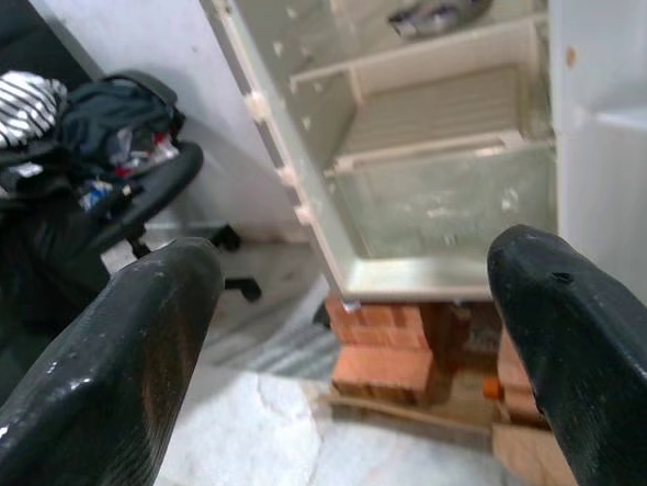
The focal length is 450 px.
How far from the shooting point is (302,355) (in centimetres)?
111.0

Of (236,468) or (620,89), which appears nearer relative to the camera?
(620,89)

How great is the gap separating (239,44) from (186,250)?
605 mm

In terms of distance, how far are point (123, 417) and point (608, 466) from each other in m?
0.069

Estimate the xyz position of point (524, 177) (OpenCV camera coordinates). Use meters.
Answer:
(0.324, -0.106, 0.717)

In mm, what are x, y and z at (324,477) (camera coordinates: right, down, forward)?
(1, 446, 859)

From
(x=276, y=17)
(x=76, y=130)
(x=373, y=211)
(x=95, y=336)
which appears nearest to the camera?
(x=95, y=336)

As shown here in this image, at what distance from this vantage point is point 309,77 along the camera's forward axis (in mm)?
734

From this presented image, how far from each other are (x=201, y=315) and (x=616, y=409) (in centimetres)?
7.0

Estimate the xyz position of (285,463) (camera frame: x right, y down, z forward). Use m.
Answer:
(-0.076, 0.440, 0.901)

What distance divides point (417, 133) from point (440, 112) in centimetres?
7.0

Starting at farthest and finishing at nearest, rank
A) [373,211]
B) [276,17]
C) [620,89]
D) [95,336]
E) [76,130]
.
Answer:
1. [76,130]
2. [373,211]
3. [276,17]
4. [620,89]
5. [95,336]

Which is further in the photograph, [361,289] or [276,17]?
[361,289]

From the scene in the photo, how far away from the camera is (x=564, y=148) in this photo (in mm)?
438

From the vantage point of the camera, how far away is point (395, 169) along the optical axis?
0.787m

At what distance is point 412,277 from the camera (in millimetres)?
858

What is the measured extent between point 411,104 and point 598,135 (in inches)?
18.27

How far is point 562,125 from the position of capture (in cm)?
42.2

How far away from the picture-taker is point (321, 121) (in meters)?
0.822

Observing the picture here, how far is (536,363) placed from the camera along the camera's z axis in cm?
8.1

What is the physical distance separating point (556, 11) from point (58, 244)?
998 mm

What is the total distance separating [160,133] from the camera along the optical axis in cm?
115.2

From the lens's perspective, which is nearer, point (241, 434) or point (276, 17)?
point (276, 17)
